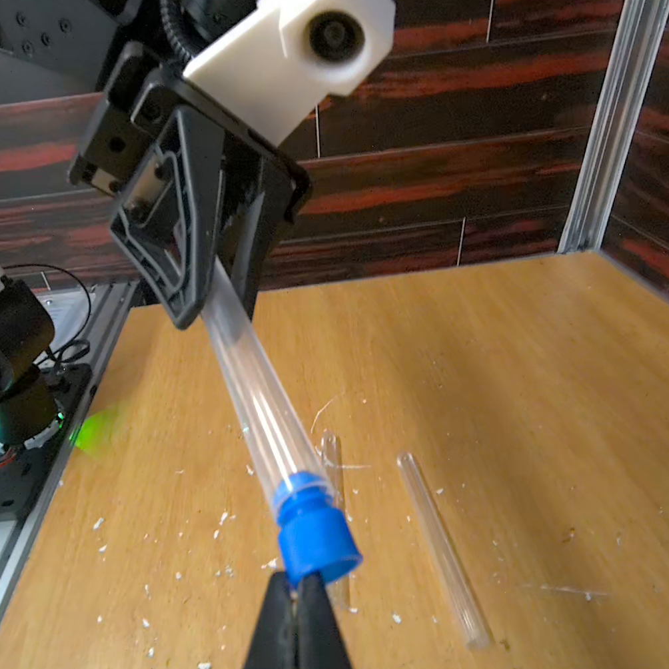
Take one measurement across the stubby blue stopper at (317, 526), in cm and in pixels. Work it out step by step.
True size ≈ 1.5 cm
Opposite edges: (278, 543), (343, 515)
Size in the image = √((343 − 278)² + (543 − 515)²) = 71 px
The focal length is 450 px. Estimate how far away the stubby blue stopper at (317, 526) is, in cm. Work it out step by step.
Depth = focal length × true size ÷ size in the image = 450 × 1.5 ÷ 71 = 9.5 cm
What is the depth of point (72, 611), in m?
0.333
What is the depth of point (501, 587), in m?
0.311
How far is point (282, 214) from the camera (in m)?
0.196
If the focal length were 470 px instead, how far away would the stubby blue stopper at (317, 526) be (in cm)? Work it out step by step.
Depth = focal length × true size ÷ size in the image = 470 × 1.5 ÷ 71 = 9.9 cm
